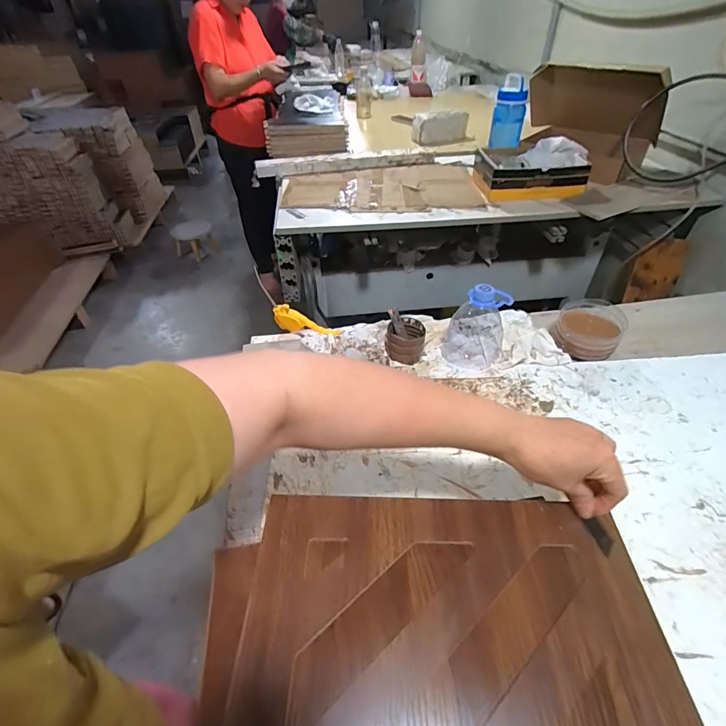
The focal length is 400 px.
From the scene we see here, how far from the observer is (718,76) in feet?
3.831

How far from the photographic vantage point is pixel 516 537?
0.373 meters

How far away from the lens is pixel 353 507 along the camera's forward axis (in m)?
0.394

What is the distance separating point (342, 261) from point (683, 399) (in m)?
1.301

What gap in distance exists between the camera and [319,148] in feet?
5.405

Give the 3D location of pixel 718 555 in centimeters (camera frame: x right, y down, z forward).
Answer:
(40.0, 21.7, 45.5)

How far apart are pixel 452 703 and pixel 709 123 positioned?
171.3 centimetres

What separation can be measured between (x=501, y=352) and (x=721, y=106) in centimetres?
123.2

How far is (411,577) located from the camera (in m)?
0.347

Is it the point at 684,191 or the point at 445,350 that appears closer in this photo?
the point at 445,350

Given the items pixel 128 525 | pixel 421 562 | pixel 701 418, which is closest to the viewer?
pixel 128 525

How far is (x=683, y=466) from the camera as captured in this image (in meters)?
0.538

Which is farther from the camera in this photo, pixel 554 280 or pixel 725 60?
pixel 554 280

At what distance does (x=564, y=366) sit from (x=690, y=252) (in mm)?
1107

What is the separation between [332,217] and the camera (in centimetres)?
126.1

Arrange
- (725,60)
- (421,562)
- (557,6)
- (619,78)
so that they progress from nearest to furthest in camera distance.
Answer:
(421,562), (725,60), (619,78), (557,6)

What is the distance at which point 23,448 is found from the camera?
153 millimetres

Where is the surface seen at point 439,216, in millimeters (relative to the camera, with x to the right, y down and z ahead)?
(236, -452, 1241)

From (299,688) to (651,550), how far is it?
1.348 feet

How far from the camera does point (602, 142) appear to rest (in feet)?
4.841

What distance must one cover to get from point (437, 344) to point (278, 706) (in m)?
0.566

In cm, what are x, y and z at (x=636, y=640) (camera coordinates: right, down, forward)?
(21.3, 21.6, 31.4)

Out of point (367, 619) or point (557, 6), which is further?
point (557, 6)
